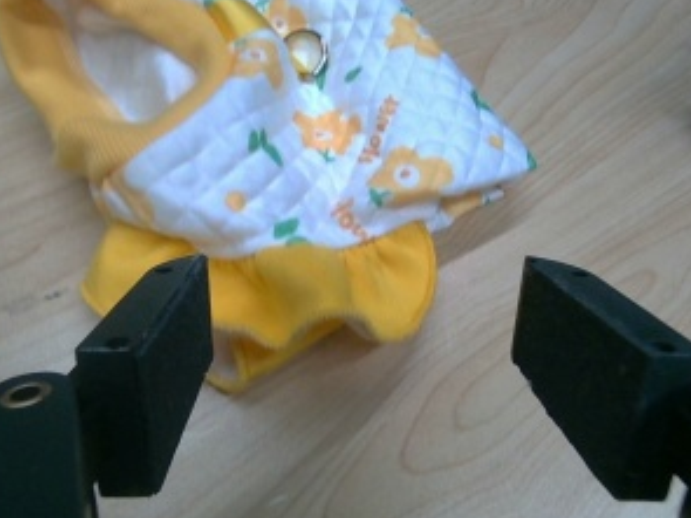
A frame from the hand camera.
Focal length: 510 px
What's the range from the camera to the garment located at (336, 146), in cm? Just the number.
19.5
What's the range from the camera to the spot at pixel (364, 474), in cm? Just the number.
14.6
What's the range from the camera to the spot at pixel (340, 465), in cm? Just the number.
14.6
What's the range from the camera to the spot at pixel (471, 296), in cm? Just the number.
18.3
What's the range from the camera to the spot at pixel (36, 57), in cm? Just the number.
18.2
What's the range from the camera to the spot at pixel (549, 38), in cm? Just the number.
27.8
